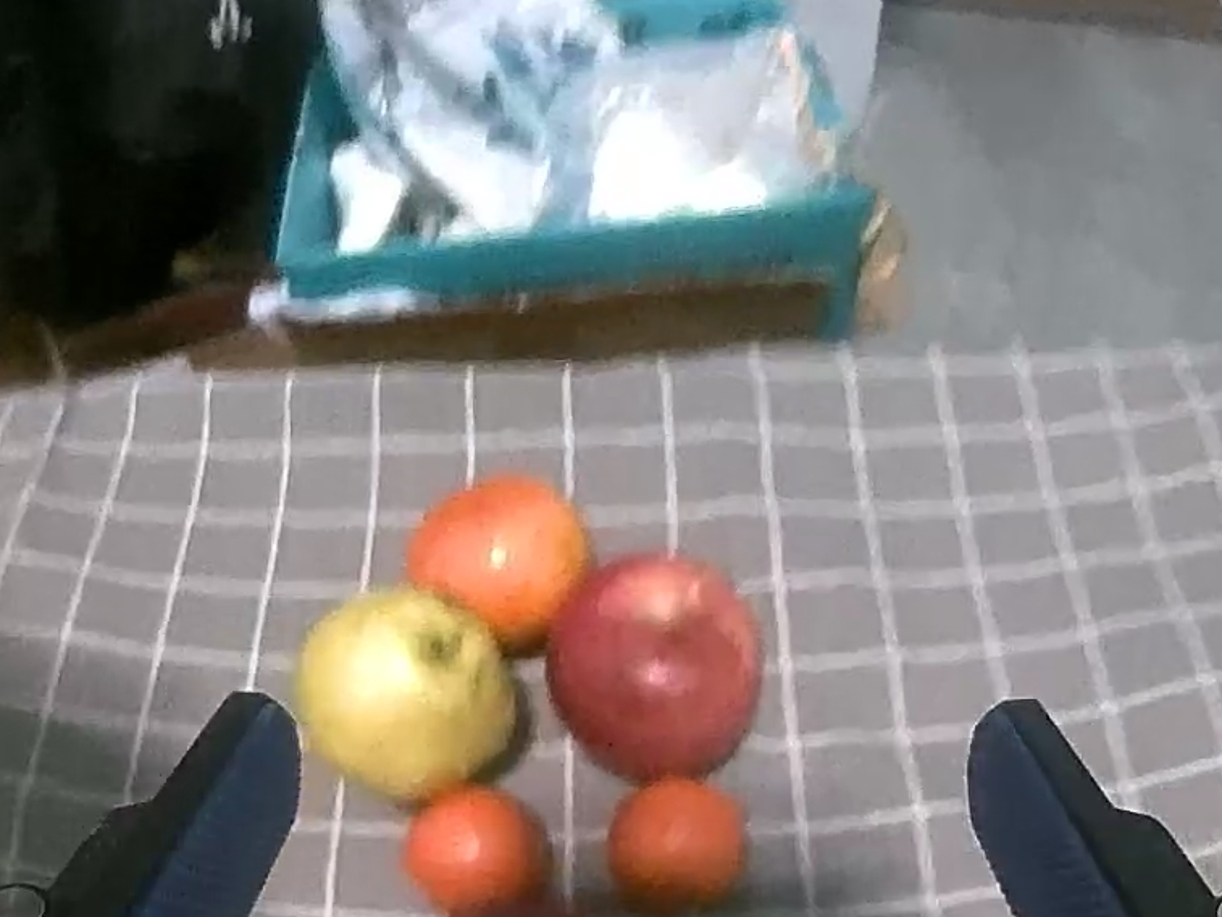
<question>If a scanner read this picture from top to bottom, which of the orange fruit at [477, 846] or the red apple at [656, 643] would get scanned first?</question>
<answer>the red apple</answer>
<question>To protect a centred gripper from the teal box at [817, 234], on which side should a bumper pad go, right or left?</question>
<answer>right</answer>
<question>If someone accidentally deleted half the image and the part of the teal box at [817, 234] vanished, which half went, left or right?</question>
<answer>right</answer>
